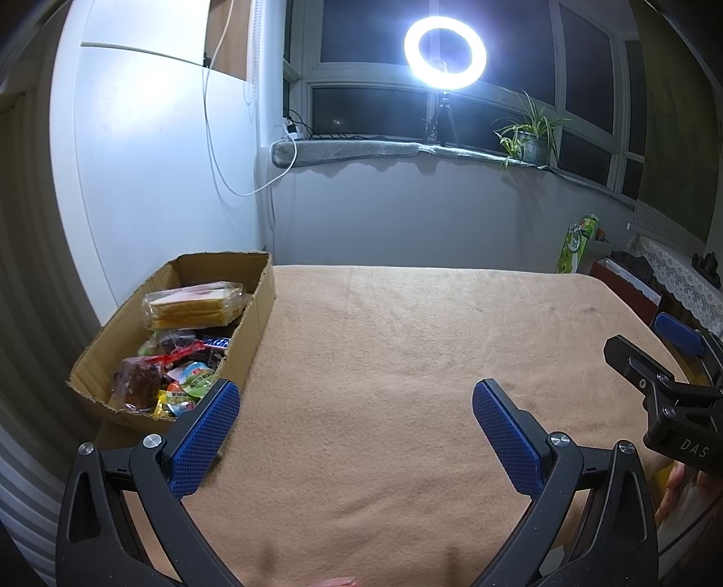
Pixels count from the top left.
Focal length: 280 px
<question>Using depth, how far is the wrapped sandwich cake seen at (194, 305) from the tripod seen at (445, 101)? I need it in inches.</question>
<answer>35.1</answer>
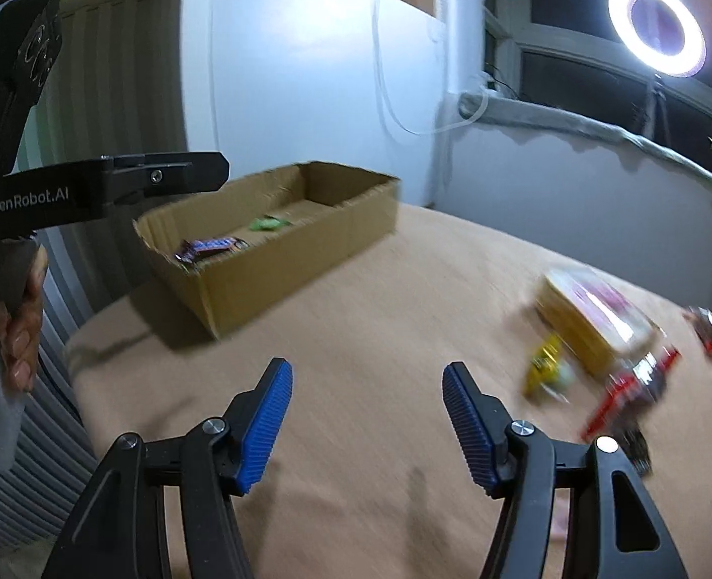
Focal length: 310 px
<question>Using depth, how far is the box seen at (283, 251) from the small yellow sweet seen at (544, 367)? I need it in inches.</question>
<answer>7.9</answer>
